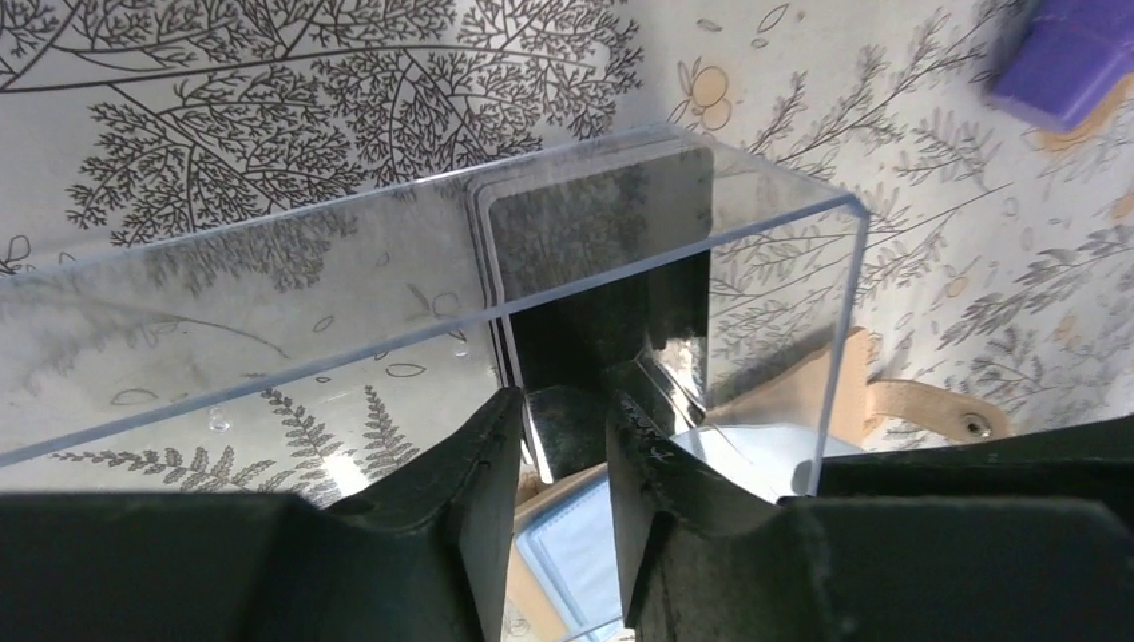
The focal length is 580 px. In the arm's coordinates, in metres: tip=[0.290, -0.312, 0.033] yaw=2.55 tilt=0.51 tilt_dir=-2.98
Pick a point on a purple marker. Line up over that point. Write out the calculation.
Purple marker: at (1073, 63)
Where the gripper would land: (542, 370)
Error right in the picture ≈ 0.148 m
Error up in the picture ≈ 0.076 m
Picture right, in the arm's axes = (cos(yaw), sin(yaw)) = (cos(2.55), sin(2.55)) = (-0.830, 0.558)
Picture up, in the arm's axes = (-sin(yaw), cos(yaw)) = (-0.558, -0.830)
Move = error right · picture right + error up · picture up = 0.148 · (-0.830, 0.558) + 0.076 · (-0.558, -0.830) = (-0.165, 0.020) m
Goal = tip + move = (0.290, -0.312) + (-0.165, 0.020) = (0.125, -0.292) m
Length of the move = √((-0.165)² + 0.020²) = 0.166 m
Lined up before the move (within 0.02 m)? 0.166 ≥ 0.02, so no
